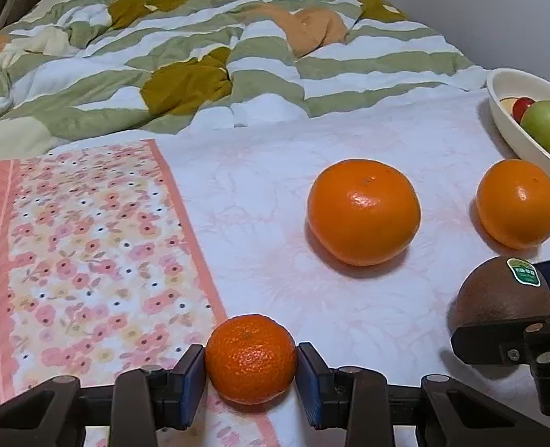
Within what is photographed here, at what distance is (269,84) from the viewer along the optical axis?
1.907 ft

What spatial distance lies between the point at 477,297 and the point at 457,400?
0.093 m

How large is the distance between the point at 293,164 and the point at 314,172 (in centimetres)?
1.5

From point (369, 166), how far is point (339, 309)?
2.90 inches

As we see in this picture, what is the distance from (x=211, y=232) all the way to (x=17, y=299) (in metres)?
0.113

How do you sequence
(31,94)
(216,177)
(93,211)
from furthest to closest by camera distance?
(31,94)
(216,177)
(93,211)

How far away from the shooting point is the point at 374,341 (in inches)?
7.19

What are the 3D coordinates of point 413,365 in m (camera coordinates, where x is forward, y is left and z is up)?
(0.175, -0.067, -0.066)

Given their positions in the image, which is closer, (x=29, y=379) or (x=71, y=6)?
(x=29, y=379)

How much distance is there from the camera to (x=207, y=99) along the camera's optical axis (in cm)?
59.4

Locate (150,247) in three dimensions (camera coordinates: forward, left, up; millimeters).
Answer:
(207, 66, -12)

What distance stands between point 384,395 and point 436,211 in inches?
7.02

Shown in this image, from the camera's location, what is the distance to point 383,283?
0.671ft

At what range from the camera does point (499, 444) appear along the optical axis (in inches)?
2.39

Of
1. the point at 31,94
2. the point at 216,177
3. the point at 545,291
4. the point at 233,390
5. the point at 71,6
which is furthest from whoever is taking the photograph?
the point at 71,6

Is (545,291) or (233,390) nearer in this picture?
(233,390)

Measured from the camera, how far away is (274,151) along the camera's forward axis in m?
0.267

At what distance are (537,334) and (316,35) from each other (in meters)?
0.817

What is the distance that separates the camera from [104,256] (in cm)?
19.8

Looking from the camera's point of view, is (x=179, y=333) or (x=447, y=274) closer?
(x=179, y=333)

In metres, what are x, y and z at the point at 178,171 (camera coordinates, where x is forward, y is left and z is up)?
(0.247, 0.060, 0.033)

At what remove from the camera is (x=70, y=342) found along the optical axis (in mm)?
166

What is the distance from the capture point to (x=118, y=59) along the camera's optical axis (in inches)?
27.70
